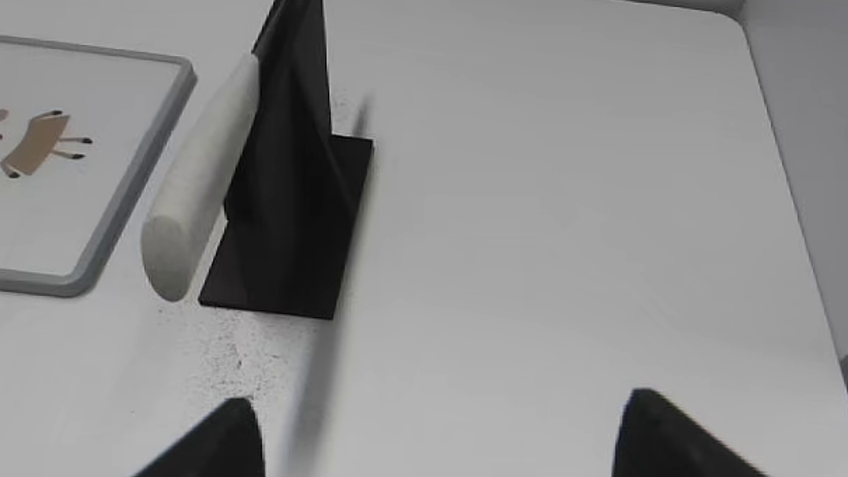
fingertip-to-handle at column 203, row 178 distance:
182 millimeters
